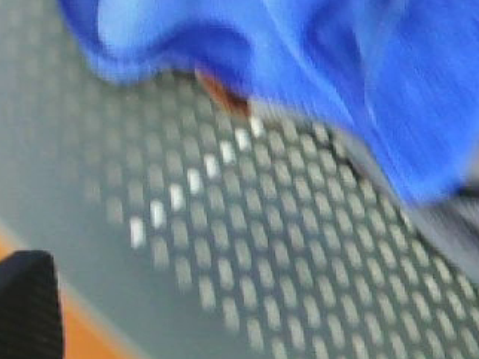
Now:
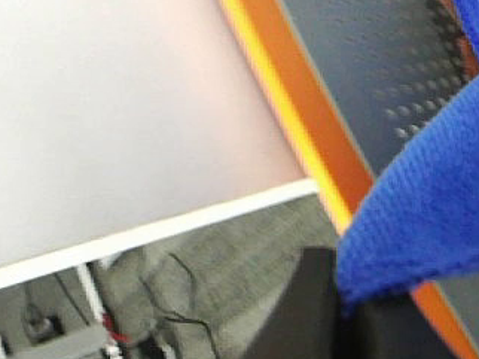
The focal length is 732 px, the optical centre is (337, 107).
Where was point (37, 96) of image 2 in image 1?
out of view
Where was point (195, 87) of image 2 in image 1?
out of view
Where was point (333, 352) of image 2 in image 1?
on the gripper
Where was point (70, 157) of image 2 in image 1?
out of view
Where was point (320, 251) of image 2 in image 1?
on the gripper
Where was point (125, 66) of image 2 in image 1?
out of view
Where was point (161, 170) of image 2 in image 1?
out of view
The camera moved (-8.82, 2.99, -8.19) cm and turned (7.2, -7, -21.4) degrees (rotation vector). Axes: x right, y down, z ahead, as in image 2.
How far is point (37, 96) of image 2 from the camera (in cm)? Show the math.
Same point in image 1: out of view, so can't triangulate
Depth ≈ 33.2 cm
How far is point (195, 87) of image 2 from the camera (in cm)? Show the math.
Same point in image 1: out of view, so can't triangulate
Depth ≈ 38.8 cm
